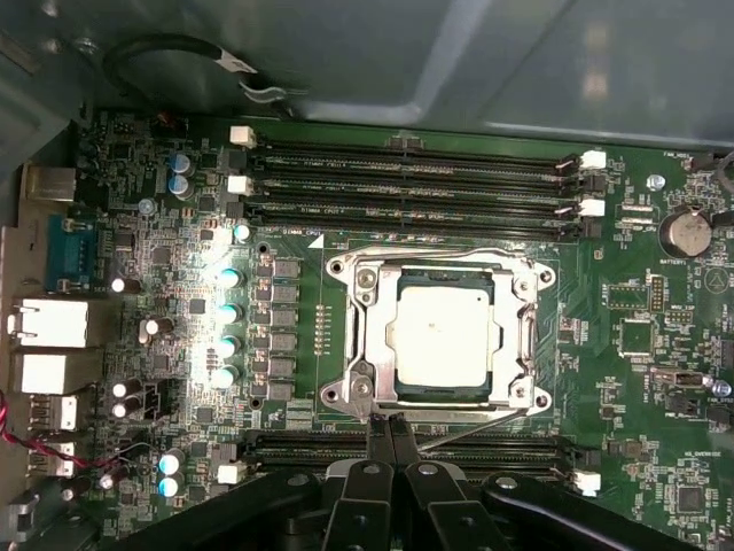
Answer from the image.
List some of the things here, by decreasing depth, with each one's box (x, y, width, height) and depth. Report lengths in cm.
1. cylindrical capacitor: [659, 208, 53, 50], 20.8 cm
2. black RAM slot: [255, 172, 325, 25], 20.4 cm
3. black RAM slot: [247, 188, 314, 32], 20.3 cm
4. green motherboard: [47, 112, 687, 438], 19.9 cm
5. cylindrical capacitor: [218, 267, 26, 22], 19.1 cm
6. cylindrical capacitor: [169, 153, 26, 24], 19.0 cm
7. cylindrical capacitor: [217, 303, 26, 21], 19.0 cm
8. cylindrical capacitor: [216, 335, 26, 24], 19.0 cm
9. cylindrical capacitor: [211, 365, 29, 25], 18.9 cm
10. cylindrical capacitor: [167, 174, 28, 26], 18.9 cm
11. cylindrical capacitor: [145, 317, 29, 18], 18.8 cm
12. cylindrical capacitor: [158, 473, 26, 25], 18.7 cm
13. cylindrical capacitor: [158, 448, 28, 28], 18.7 cm
14. black RAM slot: [250, 210, 333, 32], 18.6 cm
15. cylindrical capacitor: [112, 396, 30, 23], 18.4 cm
16. cylindrical capacitor: [110, 278, 32, 16], 18.3 cm
17. cylindrical capacitor: [112, 378, 30, 20], 18.3 cm
18. cylindrical capacitor: [61, 476, 31, 26], 18.2 cm
19. cylindrical capacitor: [99, 465, 32, 26], 18.2 cm
20. red wire: [0, 390, 117, 78], 14.9 cm

